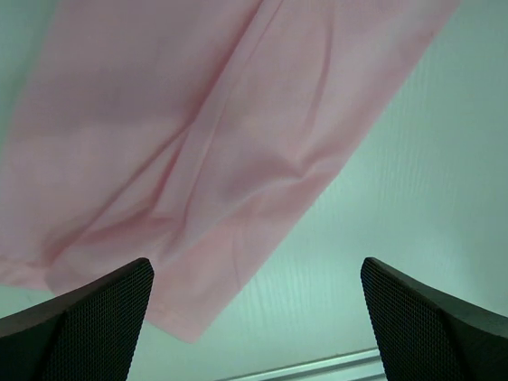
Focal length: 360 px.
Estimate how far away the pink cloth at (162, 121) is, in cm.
23.2
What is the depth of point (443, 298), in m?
0.10
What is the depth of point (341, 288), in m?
0.32
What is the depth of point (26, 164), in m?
0.23
